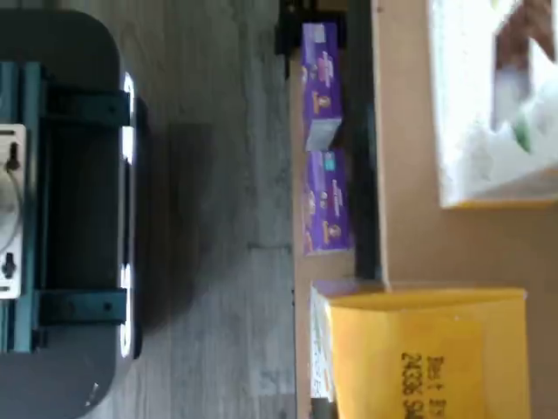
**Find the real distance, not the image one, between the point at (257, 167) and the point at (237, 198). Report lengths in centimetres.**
7.4 centimetres

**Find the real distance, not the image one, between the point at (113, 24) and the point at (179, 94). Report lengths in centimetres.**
19.5 centimetres

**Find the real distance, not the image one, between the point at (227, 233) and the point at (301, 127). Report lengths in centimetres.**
24.7 centimetres

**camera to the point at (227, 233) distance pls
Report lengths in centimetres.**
101.8 centimetres

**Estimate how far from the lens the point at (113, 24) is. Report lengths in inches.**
41.7 inches

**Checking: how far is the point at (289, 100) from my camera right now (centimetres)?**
105.9 centimetres

